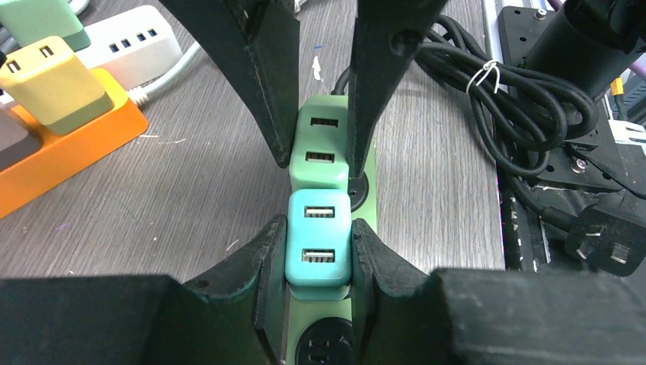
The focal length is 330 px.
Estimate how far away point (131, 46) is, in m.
0.252
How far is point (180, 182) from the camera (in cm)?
23.2
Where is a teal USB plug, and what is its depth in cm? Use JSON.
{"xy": [319, 220], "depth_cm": 12.9}
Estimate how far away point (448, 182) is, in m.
0.238
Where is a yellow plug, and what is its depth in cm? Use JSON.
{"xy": [48, 80], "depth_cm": 18.3}
